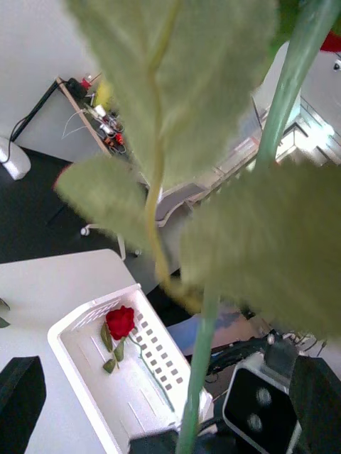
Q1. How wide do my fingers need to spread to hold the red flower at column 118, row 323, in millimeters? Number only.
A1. 67

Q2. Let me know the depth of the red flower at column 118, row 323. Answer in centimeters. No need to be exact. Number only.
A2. 73

